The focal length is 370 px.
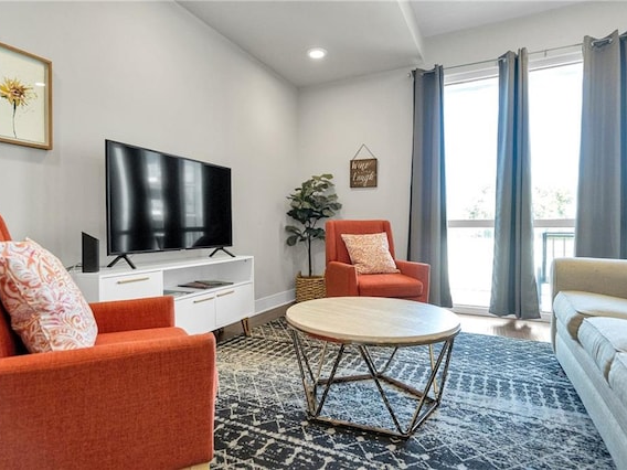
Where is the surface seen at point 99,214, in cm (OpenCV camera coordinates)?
(-134, -13, 226)

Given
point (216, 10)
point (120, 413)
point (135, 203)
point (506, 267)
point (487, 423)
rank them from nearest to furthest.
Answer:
1. point (120, 413)
2. point (487, 423)
3. point (135, 203)
4. point (216, 10)
5. point (506, 267)

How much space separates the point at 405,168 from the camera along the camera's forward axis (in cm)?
404

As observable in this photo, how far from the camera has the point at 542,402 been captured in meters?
1.86

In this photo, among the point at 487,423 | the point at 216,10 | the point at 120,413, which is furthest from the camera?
the point at 216,10

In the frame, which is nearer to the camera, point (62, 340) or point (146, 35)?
point (62, 340)

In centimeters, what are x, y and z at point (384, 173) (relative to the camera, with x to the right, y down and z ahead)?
(79, -69, 415)

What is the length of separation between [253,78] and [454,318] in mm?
3089

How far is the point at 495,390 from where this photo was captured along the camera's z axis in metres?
2.00

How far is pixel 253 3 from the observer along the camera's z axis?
9.14 feet

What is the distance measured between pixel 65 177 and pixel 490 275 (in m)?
3.71

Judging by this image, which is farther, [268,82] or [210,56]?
[268,82]

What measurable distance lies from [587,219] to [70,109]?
3.91 metres

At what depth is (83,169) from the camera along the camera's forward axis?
7.13 feet

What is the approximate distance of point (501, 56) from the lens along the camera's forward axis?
354 centimetres

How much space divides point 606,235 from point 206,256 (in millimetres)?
3324

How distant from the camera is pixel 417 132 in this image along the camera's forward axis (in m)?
3.86

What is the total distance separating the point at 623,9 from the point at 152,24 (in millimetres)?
3823

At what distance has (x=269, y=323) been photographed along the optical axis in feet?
10.9

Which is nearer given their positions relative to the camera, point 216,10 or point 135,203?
point 135,203

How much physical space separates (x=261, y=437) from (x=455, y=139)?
3455mm

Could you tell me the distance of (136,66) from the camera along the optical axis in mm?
2487

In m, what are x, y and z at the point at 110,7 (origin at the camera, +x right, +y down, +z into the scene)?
(-1.29, -1.45, 2.29)
